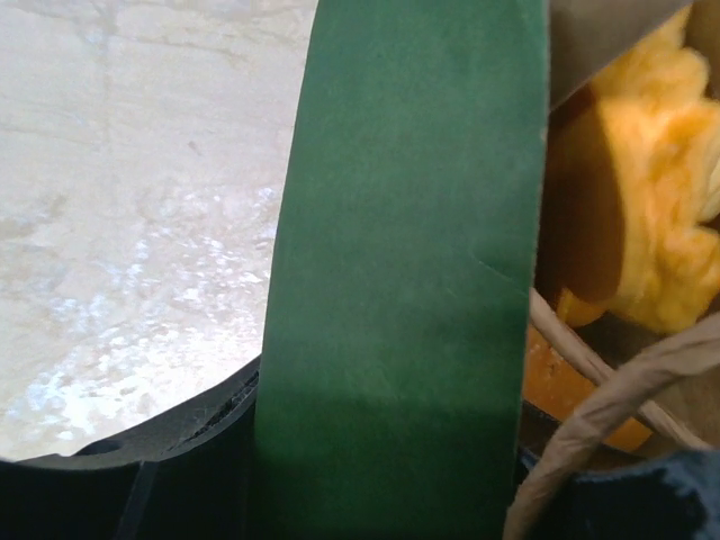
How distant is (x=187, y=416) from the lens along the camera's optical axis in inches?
3.54

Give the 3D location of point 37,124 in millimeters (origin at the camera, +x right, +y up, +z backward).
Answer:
(-198, 90, -310)

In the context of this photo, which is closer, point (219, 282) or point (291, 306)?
point (291, 306)

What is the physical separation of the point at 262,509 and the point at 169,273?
0.775 ft

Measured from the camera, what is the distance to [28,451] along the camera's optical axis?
0.949ft

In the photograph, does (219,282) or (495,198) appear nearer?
(495,198)

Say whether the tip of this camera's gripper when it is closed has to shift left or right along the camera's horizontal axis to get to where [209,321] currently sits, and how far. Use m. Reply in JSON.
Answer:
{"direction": "left", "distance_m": 0.092}

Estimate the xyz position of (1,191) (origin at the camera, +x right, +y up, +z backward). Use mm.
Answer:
(-217, 47, -305)

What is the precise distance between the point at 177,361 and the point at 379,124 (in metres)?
0.245

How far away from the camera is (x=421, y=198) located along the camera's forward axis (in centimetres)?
9.0

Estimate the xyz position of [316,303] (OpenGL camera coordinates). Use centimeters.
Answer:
(-0.8, -0.6, -9.0)

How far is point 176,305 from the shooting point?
0.298m

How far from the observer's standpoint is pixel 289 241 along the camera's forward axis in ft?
0.305

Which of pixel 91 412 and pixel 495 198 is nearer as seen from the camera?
pixel 495 198

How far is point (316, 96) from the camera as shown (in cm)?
9.6

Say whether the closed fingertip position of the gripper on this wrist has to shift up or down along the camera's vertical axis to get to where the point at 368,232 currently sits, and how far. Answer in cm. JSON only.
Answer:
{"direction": "up", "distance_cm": 3.2}

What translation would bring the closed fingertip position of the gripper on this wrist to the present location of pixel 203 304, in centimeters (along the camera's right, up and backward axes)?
(-9.7, 0.5, -14.9)

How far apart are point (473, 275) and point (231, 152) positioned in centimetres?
25.4

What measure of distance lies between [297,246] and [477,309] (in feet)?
0.116

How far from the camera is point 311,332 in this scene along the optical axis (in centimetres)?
9.0

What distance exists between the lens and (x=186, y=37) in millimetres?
315

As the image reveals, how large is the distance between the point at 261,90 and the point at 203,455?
0.279 m

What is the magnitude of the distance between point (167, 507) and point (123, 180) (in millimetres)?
285

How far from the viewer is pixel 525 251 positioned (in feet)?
0.274

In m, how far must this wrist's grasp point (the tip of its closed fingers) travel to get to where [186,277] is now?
0.187
